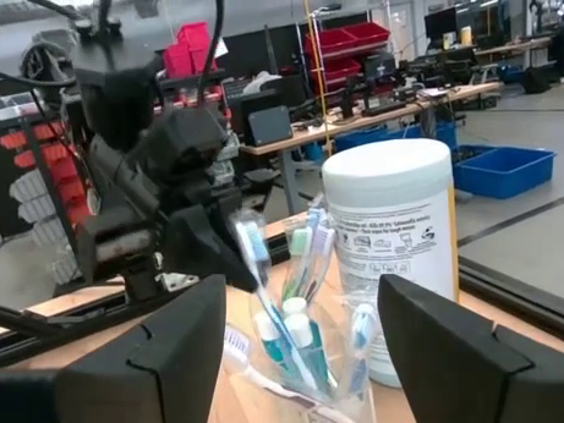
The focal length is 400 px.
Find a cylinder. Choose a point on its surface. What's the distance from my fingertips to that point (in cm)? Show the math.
Where the fingertips would meet: pixel (302, 289), depth ≈ 10.9 cm
Cylinder: pixel (388, 177), depth ≈ 29.3 cm
Forward = object depth − fingertip depth = 29.3 − 10.9 = 18.4 cm
Right of the fingertips ≈ 8.2 cm
Down from the fingertips ≈ -5.1 cm
Total distance = √(forward² + right² + down²) = √(18.4² + 8.2² + (-5.1)²) = 20.8 cm
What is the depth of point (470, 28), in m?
4.863
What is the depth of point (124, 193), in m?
0.330
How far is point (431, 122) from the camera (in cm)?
280.7
